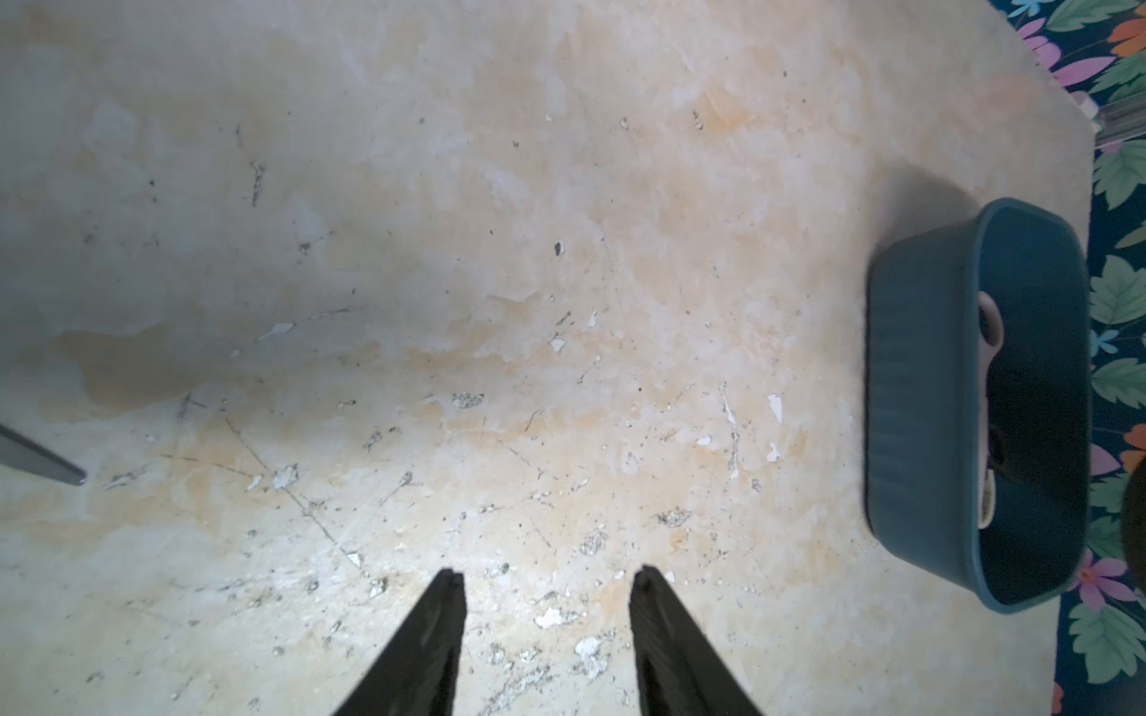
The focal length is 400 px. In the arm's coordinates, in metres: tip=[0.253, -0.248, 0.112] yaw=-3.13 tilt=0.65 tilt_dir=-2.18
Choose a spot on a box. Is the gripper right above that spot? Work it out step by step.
Box: at (917, 402)
Spot straight below the gripper: (471, 485)
Gap right in the image ≈ 0.279 m
Gap up in the image ≈ 0.032 m
Image right, in the arm's axes = (cos(yaw), sin(yaw)) = (cos(-3.13), sin(-3.13)) = (-1.000, -0.012)
Image up, in the arm's axes = (-sin(yaw), cos(yaw)) = (0.012, -1.000)
Move = gap right × image right + gap up × image up = 0.279 × (-1.000, -0.012) + 0.032 × (0.012, -1.000) = (-0.279, -0.035) m
New position = tip + move = (0.253, -0.248) + (-0.279, -0.035) = (-0.026, -0.283) m
Distance to move = √((-0.279)² + (-0.035)²) = 0.281 m
Lined up (within 0.02 m)? 0.281 ≥ 0.02, so no
